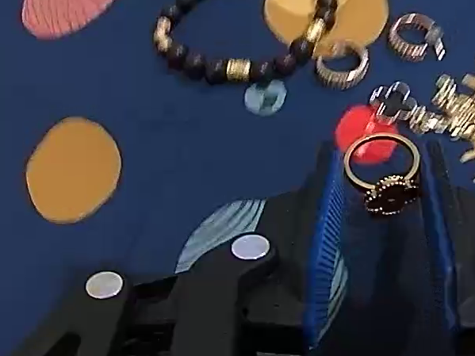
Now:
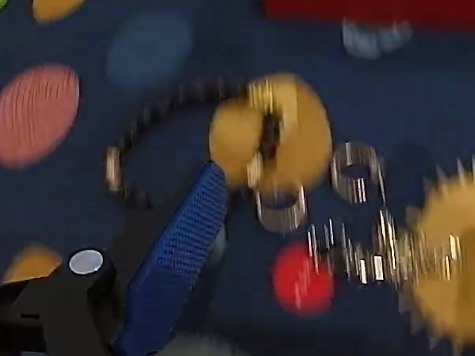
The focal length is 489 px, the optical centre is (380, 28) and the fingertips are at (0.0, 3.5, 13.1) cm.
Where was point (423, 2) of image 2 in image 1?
out of view
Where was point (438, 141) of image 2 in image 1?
out of view
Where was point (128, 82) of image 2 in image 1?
out of view
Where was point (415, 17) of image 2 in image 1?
out of view
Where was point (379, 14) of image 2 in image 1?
out of view
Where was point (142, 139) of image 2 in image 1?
[194, 7]
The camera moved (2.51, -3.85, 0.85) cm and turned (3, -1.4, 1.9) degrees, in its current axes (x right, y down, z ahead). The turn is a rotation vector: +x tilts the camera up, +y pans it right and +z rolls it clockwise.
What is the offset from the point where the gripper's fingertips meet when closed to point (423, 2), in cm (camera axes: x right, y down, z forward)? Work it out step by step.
Match in image 1: out of view, so can't triangulate
Depth ≈ 20.0 cm
Right of the camera = (x - centre x) · depth / focal length = (423 - 380) · 20.0 / 489 = 1.8 cm
Down from the camera = (y - centre y) · depth / focal length = (2 - 28) · 20.0 / 489 = -1.1 cm
From the fingertips = (right, down, depth) - fingertips = (1.8, -1.1, 20.0) - (0.0, 3.5, 13.1) = (1.8, -4.6, 6.9) cm
If I closed now, would that point be between the fingertips? no
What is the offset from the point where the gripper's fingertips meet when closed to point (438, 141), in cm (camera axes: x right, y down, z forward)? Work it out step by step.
Match in image 1: out of view, so can't triangulate
Depth ≈ 17.7 cm
Right of the camera = (x - centre x) · depth / focal length = (438 - 380) · 17.7 / 489 = 2.1 cm
Down from the camera = (y - centre y) · depth / focal length = (141 - 28) · 17.7 / 489 = 4.1 cm
From the fingertips = (right, down, depth) - fingertips = (2.1, 4.1, 17.7) - (0.0, 3.5, 13.1) = (2.1, 0.6, 4.6) cm
If I closed now, would that point be between the fingertips? no
